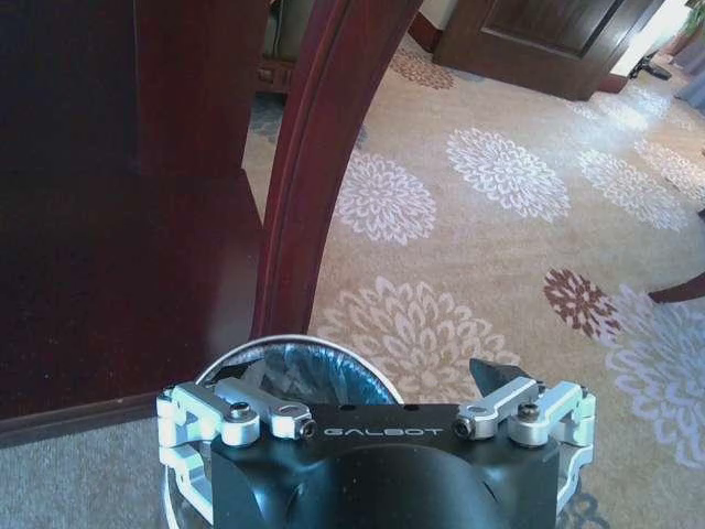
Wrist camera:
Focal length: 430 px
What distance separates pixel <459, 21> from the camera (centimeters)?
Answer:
166.2 centimeters.
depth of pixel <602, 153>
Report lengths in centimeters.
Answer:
171.2 centimeters.
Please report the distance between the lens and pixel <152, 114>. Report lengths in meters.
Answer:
0.685 meters.
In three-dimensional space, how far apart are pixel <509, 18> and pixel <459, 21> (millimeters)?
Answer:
200 millimeters.
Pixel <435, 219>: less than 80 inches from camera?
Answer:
Yes.
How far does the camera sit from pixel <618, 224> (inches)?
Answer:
53.9 inches.
